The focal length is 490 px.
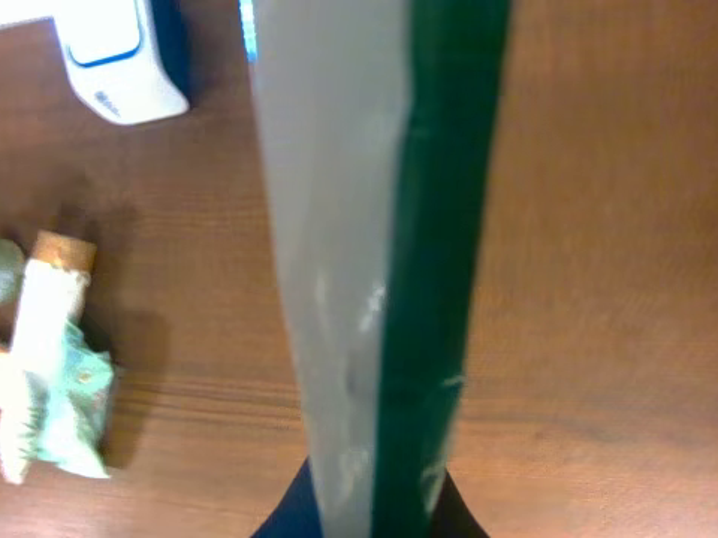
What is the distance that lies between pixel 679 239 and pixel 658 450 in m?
0.15

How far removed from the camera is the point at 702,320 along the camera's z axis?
1.069 ft

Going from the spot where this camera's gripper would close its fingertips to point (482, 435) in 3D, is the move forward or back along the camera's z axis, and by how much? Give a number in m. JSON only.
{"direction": "forward", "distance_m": 0.257}

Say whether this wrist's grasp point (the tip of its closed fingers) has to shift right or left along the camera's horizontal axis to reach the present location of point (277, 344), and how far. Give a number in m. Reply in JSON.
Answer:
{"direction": "left", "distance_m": 0.069}

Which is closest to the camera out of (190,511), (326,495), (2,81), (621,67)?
(326,495)

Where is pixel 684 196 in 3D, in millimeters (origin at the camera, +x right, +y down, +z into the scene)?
(233, -52, 341)

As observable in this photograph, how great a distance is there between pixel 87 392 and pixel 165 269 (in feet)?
0.40

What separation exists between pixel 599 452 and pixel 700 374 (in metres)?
0.09

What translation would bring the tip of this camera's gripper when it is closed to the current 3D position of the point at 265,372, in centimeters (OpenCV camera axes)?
(-7.9, 5.2, 30.9)

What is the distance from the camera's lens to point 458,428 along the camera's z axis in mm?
357

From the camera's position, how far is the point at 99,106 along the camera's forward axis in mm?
446

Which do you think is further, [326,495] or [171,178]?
[171,178]

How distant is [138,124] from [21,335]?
221mm

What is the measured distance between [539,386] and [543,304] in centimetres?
6.0

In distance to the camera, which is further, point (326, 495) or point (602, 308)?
point (602, 308)

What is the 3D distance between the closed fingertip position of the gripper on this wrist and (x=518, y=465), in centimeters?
29.1

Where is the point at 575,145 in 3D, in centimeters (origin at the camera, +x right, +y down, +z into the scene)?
(16.5, -9.4, 36.6)

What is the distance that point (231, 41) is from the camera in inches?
18.30

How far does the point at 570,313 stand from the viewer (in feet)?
1.14

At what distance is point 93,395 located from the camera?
0.41m

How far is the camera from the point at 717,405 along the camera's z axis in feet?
1.04

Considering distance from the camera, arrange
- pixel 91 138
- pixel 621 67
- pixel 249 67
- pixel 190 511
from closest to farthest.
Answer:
pixel 621 67 → pixel 190 511 → pixel 249 67 → pixel 91 138

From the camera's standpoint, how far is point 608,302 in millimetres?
343

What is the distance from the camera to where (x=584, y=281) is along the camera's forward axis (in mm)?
350

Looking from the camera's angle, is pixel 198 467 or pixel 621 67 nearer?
pixel 621 67

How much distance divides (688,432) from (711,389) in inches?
1.29

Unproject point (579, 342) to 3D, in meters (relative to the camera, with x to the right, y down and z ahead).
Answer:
(0.158, 0.053, 0.344)
